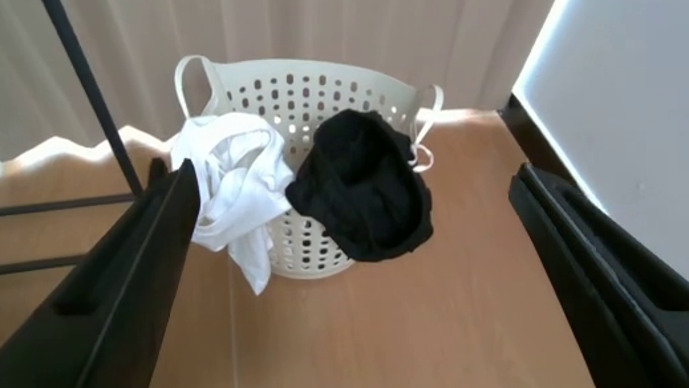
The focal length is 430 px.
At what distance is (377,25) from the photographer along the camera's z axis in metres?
1.023

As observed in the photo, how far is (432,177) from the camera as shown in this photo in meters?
1.178

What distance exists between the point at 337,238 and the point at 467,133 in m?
0.787

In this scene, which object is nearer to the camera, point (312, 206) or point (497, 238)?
point (312, 206)

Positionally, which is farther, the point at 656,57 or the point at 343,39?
the point at 343,39

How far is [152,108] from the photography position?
1.053 m

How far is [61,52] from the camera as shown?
36.17 inches

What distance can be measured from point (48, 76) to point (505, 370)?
3.768ft

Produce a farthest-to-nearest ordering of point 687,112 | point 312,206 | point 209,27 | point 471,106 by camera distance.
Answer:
point 471,106 → point 209,27 → point 687,112 → point 312,206

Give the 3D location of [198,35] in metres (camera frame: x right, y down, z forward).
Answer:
(-0.334, -0.363, 0.980)

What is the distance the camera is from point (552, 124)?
1.143m

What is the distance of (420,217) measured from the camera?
2.082ft

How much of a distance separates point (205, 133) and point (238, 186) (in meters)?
0.109

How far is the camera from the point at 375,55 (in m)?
1.086

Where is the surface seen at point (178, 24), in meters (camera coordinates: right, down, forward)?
(-0.376, -0.384, 0.968)

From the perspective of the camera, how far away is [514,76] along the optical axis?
1.221 metres

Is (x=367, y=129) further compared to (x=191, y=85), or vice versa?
(x=191, y=85)

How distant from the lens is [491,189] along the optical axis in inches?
46.17

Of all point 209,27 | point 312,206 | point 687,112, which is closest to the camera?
point 312,206

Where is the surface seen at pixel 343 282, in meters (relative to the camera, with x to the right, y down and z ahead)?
(-0.003, 0.192, 0.942)

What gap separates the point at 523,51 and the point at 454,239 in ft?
1.765

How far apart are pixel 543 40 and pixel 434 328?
0.784 metres

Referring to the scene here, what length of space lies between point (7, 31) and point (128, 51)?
0.226 meters
